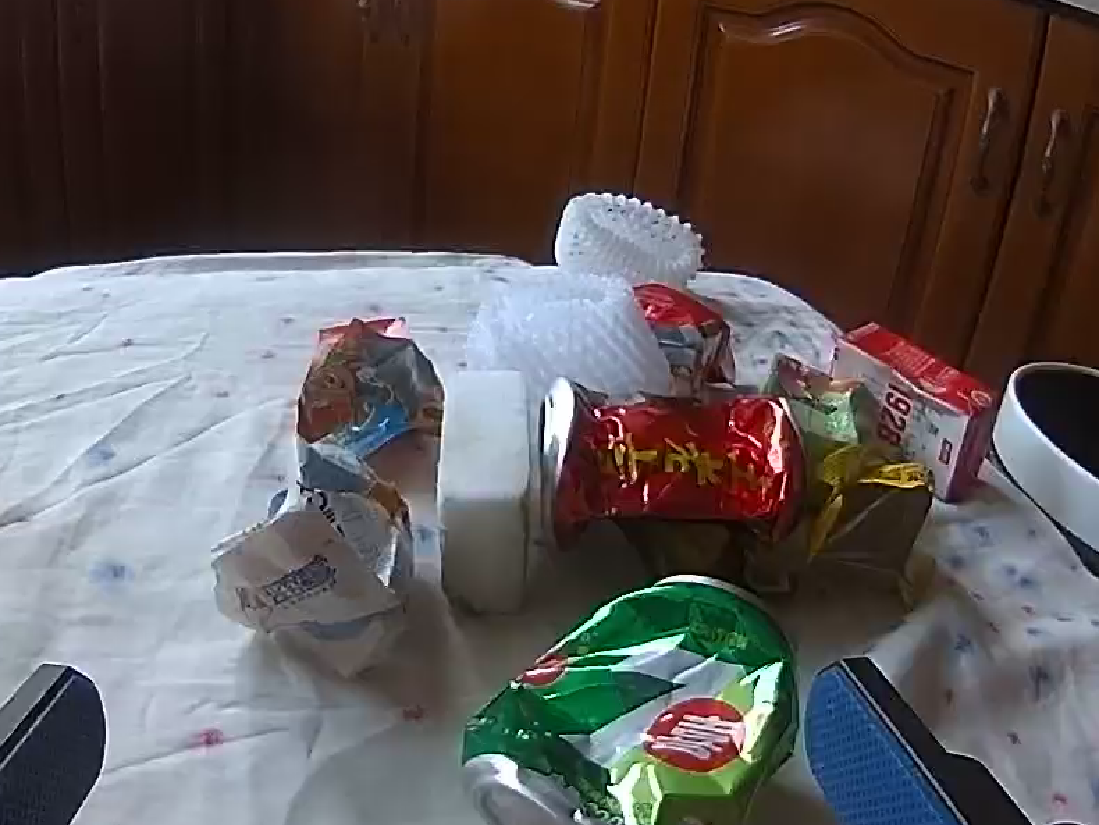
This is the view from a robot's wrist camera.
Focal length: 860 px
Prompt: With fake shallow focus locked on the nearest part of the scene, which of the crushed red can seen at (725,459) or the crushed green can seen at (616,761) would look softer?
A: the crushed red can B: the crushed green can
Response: A

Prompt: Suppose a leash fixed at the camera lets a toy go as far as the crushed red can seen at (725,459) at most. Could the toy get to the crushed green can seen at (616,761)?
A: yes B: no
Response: A

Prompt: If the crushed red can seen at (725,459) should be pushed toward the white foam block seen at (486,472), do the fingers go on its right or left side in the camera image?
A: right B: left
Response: A

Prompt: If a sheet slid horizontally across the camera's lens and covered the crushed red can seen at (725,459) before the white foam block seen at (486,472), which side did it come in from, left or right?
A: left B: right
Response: B

